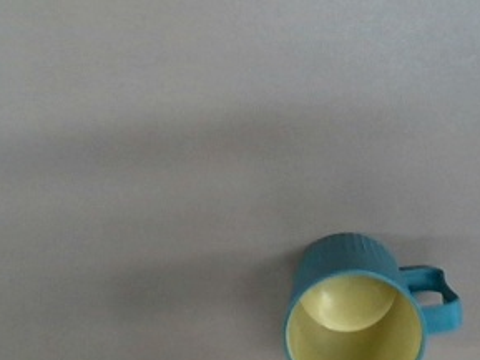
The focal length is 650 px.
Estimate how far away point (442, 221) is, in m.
0.449
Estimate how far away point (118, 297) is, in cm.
46.8
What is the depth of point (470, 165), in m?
0.439
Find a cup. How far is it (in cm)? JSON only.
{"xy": [357, 324], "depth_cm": 46.4}
